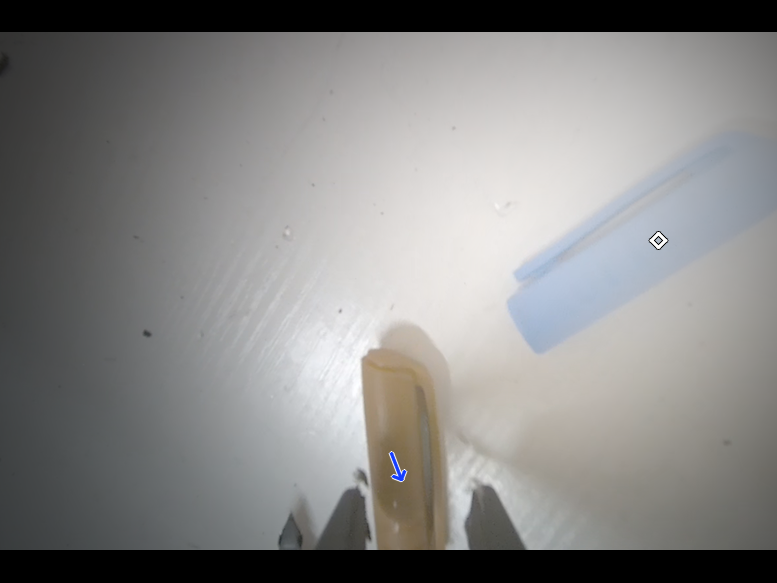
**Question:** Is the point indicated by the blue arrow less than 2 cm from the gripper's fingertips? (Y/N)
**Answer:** Y.

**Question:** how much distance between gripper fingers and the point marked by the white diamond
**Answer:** Roughly 7.2 cm.

